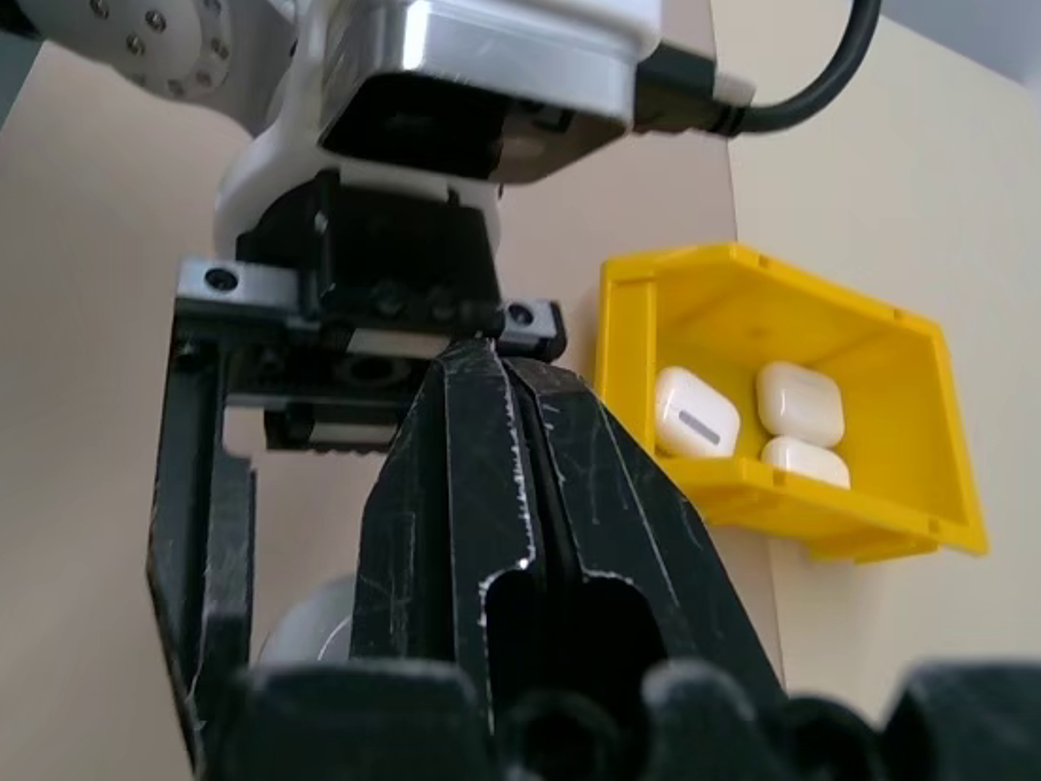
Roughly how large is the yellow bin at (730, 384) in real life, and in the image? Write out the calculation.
Physical span ≈ 19.1 cm
Opposite edges: (599, 344), (966, 458)
Span in the image = √((966 - 599)² + (458 - 344)²) = 384 px
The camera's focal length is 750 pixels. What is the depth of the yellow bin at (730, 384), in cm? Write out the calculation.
Depth = focal length · physical span / span in the image = 750 · 19.1 / 384 = 37.3 cm
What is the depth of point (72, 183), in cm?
31.3
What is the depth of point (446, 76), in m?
0.096
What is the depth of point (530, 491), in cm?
6.5
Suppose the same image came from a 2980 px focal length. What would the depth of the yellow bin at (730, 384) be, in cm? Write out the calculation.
Depth = focal length · physical span / span in the image = 2980 · 19.1 / 384 = 148.2 cm
